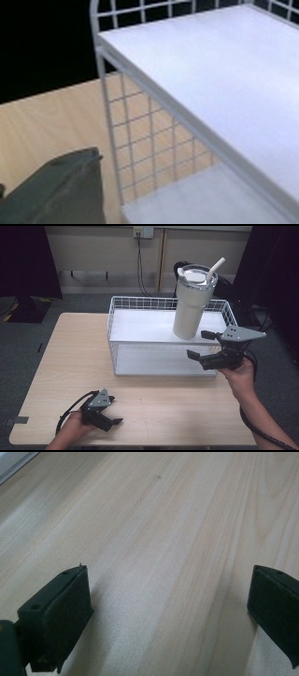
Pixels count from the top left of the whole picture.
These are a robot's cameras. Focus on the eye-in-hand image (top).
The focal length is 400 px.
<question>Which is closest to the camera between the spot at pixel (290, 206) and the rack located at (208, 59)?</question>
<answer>The spot at pixel (290, 206).</answer>
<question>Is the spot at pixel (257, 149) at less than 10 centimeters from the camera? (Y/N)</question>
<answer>N.</answer>
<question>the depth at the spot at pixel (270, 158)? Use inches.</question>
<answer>~7.4 inches.</answer>
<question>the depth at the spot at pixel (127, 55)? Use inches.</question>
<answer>~11.6 inches.</answer>
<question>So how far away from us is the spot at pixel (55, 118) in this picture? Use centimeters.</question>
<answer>~61.3 centimeters.</answer>
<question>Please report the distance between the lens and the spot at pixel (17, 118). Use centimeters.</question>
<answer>~62.0 centimeters.</answer>
